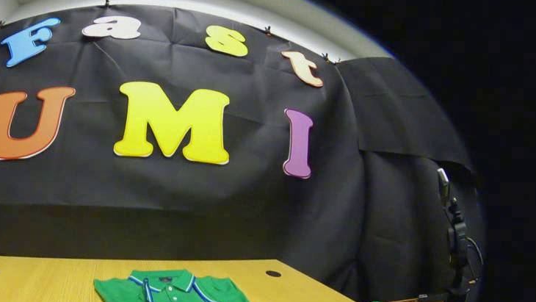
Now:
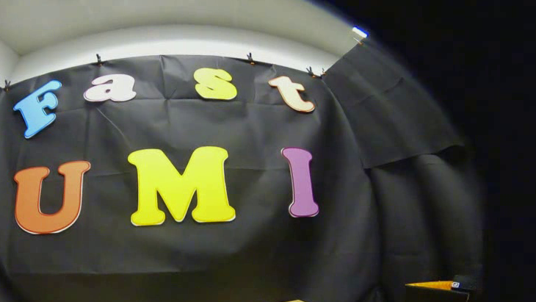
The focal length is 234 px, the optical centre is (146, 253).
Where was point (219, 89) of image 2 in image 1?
[229, 45]
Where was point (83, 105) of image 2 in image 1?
[79, 39]
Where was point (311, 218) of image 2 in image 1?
[302, 180]
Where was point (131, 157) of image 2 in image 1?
[124, 87]
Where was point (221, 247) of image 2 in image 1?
[209, 190]
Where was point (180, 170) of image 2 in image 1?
[176, 106]
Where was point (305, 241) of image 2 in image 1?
[291, 202]
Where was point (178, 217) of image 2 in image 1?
[167, 152]
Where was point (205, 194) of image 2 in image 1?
[200, 133]
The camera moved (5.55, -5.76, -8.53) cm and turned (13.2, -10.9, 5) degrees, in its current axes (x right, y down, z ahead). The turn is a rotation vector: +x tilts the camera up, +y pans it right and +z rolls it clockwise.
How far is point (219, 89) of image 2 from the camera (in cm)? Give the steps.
Same point in image 1: (229, 45)
Lens distortion: too large to triangulate
Estimated depth ≈ 74.4 cm
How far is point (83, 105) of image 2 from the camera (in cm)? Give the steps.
Same point in image 1: (79, 39)
Lens distortion: too large to triangulate
Estimated depth ≈ 76.5 cm
